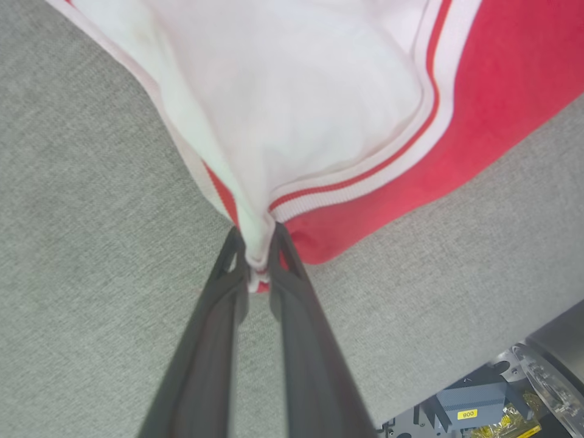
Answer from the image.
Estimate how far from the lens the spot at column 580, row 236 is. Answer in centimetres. 16.8 centimetres
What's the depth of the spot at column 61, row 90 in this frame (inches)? 4.3 inches
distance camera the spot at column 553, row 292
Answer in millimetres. 182 millimetres
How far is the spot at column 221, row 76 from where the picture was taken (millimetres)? 111 millimetres
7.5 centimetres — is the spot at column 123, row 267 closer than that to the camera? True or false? false
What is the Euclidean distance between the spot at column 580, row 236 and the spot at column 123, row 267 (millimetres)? 242 millimetres
